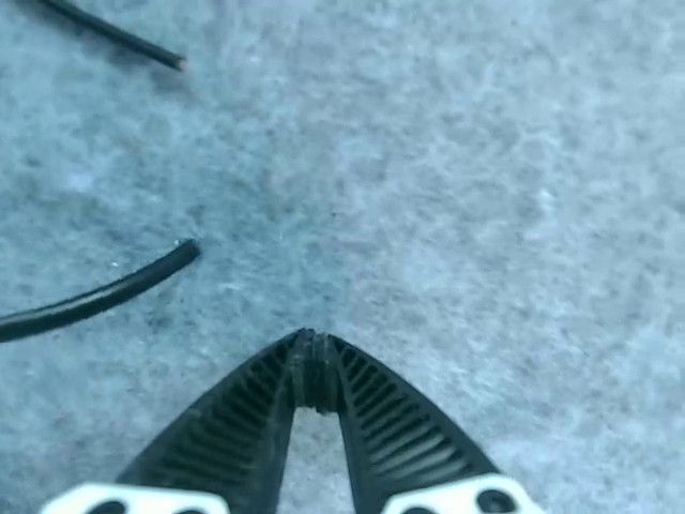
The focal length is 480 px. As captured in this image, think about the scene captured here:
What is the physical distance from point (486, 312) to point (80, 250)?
104mm

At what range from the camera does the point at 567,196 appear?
0.12 meters

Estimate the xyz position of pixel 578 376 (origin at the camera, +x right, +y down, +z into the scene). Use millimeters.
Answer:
(61, 32, 132)

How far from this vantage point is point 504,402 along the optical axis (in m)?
0.13

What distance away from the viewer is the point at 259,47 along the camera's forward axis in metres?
0.12

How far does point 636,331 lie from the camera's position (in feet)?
0.43

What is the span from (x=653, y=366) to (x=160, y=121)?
0.472 feet

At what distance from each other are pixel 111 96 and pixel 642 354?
152mm

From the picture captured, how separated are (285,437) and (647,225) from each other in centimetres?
10.5

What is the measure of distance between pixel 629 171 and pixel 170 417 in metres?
0.13

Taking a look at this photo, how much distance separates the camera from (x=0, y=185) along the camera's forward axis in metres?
0.12

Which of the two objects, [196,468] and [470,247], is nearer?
[196,468]

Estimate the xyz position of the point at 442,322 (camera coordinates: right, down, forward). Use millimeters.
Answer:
(23, 17, 127)

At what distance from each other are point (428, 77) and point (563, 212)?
49mm

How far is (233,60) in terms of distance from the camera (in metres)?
0.12

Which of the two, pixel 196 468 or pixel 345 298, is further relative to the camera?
pixel 345 298

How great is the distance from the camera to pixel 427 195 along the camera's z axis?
12.2cm

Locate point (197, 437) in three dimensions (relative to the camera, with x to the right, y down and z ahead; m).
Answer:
(-0.028, 0.032, 0.087)

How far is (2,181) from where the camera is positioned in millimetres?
118

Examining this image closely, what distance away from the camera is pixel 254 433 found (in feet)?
0.30
